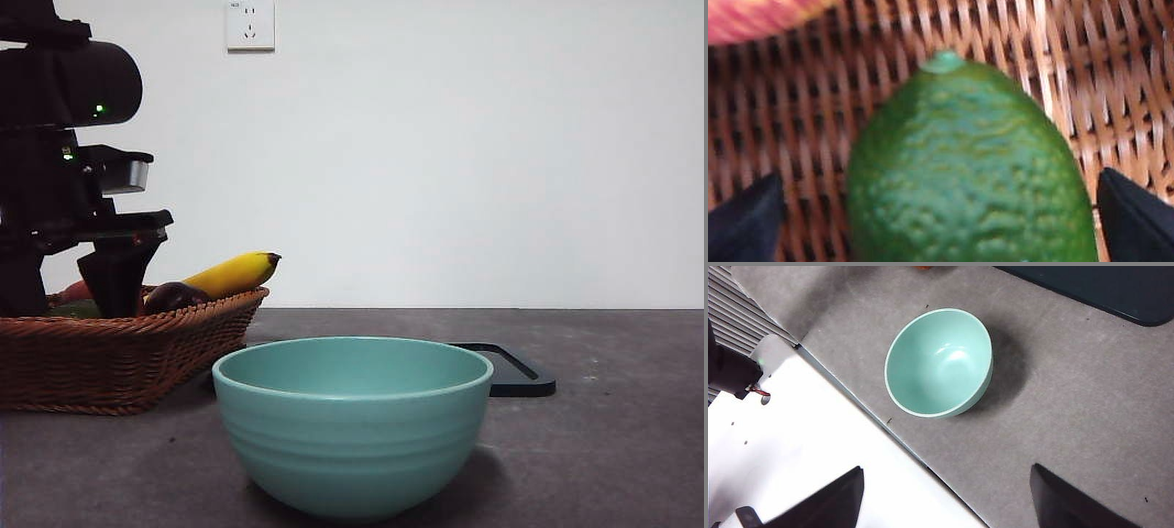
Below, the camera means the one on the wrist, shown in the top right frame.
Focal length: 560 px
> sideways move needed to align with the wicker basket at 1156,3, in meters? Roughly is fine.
right by 0.06 meters
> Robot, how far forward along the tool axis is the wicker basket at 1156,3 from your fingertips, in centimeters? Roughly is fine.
4 centimeters
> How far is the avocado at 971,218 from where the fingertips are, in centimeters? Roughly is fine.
2 centimeters
